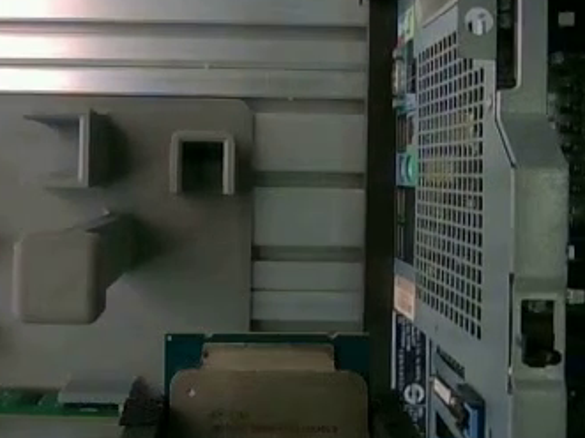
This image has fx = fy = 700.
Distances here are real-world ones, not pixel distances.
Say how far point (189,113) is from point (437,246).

0.149m

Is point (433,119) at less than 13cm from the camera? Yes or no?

no

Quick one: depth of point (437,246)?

0.296m

